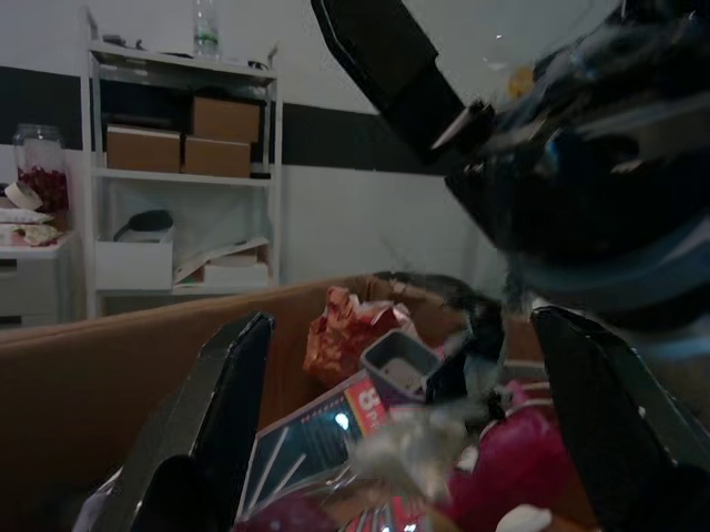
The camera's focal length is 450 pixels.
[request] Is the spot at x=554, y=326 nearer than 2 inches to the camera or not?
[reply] no
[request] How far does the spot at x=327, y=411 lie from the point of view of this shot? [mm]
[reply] Looks like 266 millimetres.
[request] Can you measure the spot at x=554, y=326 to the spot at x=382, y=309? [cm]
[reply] roughly 29.1 centimetres
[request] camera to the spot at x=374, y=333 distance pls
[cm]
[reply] The spot at x=374, y=333 sits about 39.4 centimetres away.
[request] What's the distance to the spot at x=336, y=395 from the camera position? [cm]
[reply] 27.9 centimetres or so.
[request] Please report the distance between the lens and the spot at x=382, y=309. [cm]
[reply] That's 38.8 centimetres.
